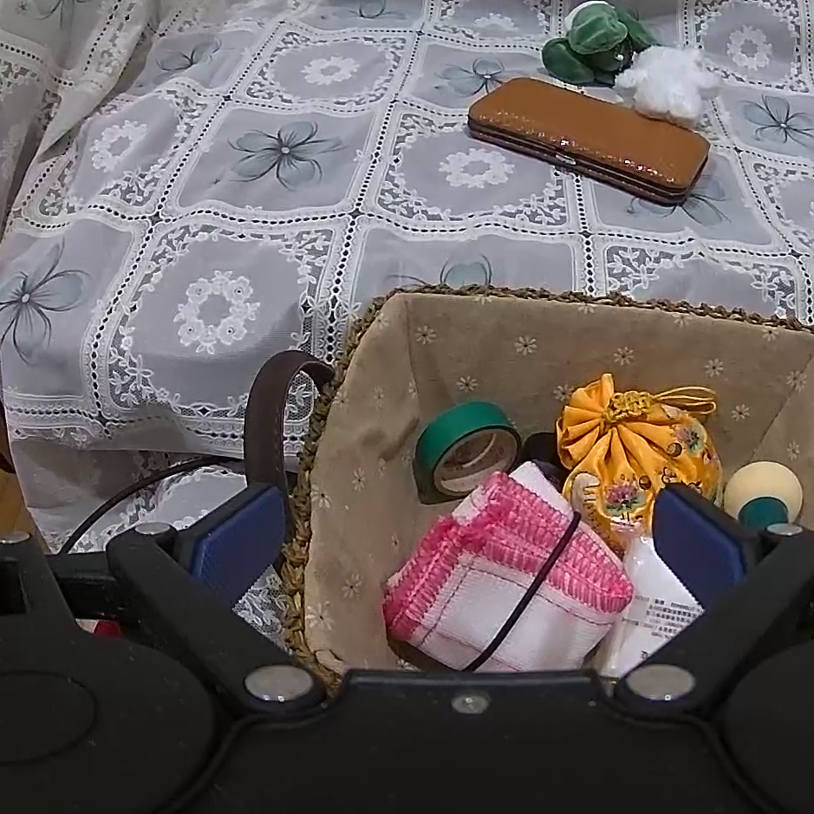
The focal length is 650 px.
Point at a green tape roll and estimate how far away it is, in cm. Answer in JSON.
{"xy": [468, 443], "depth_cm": 28.4}
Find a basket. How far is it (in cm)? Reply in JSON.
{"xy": [796, 400], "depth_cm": 29.2}
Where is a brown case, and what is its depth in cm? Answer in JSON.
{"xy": [647, 158], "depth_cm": 36.9}
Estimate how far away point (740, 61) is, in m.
0.534
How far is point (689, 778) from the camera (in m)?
0.046
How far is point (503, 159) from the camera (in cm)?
38.8
